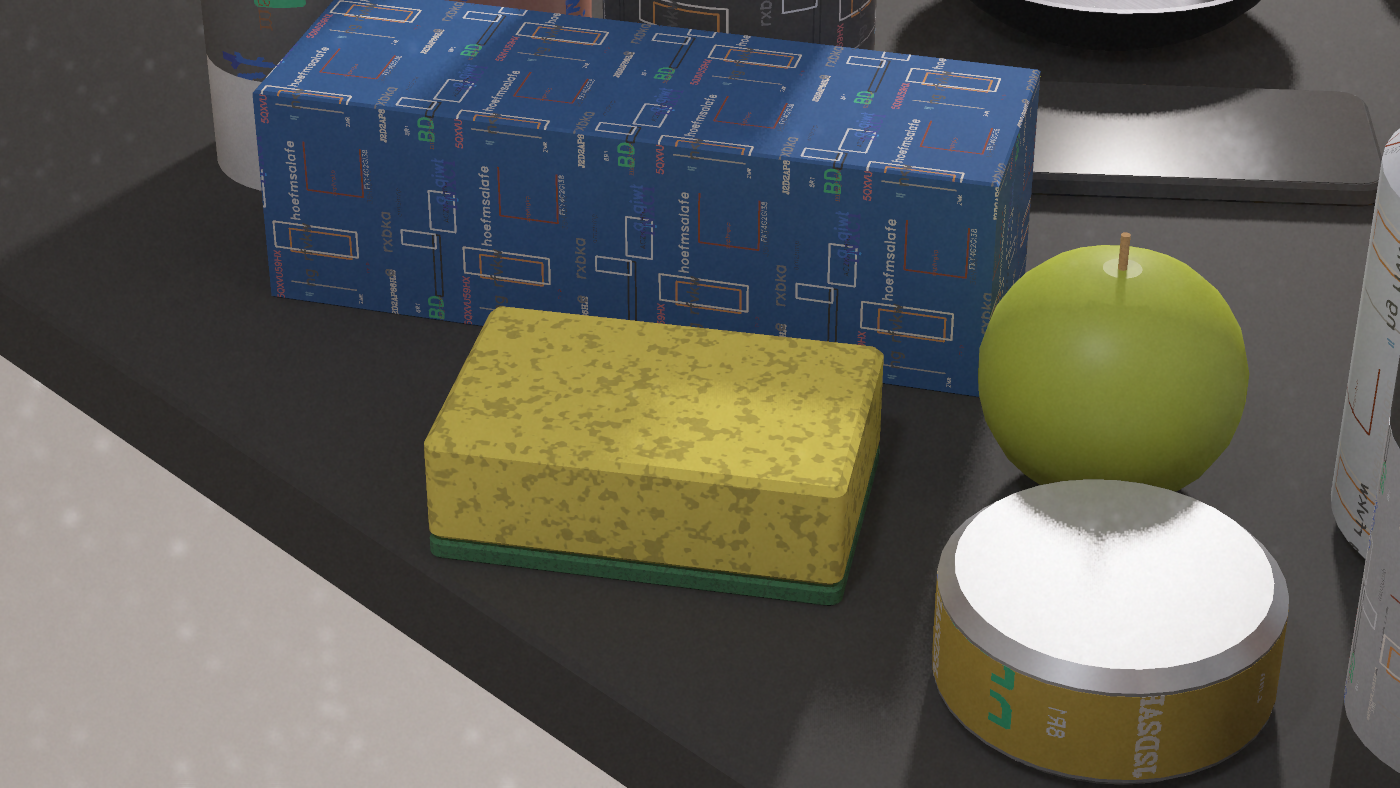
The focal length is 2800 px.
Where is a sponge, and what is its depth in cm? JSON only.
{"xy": [657, 454], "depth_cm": 71.7}
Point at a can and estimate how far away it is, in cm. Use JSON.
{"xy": [1109, 631], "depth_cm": 65.9}
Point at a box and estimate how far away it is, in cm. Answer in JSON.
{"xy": [647, 179], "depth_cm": 79.6}
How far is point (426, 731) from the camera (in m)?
1.896
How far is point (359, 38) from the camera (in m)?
0.843
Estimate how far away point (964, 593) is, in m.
0.671
